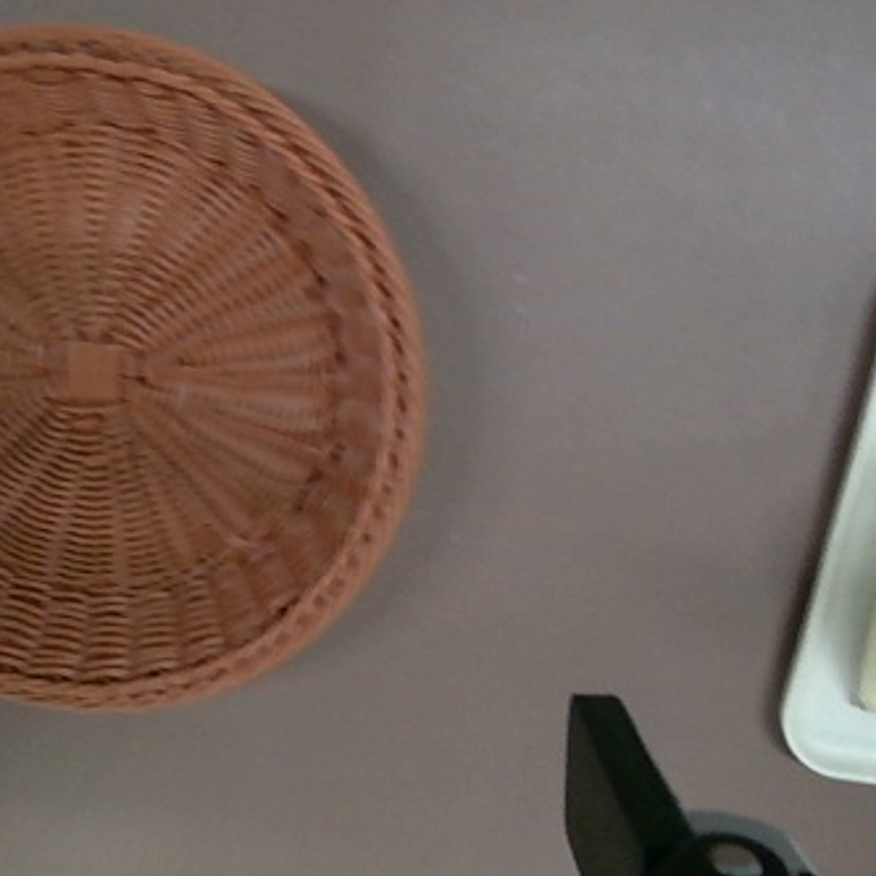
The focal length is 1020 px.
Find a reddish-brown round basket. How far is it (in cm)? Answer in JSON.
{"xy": [77, 351], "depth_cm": 46.4}
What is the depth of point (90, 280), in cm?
45.8
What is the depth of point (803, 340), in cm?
47.0
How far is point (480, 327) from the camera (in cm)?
47.2
